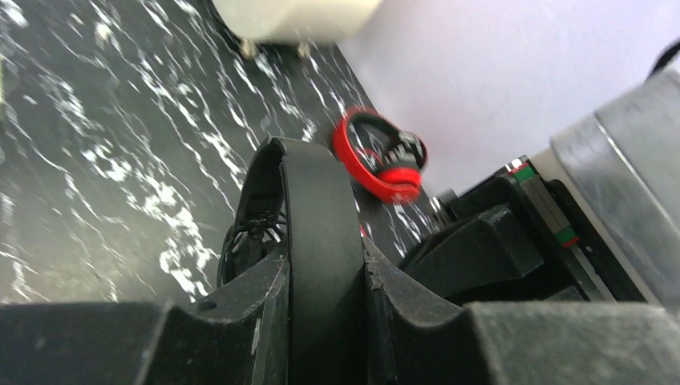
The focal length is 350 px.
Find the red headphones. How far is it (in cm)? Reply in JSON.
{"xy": [390, 180], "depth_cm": 58.9}
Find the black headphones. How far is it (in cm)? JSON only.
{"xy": [296, 176], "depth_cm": 12.2}
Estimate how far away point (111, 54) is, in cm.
41.1
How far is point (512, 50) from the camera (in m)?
0.597
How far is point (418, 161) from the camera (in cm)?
65.6
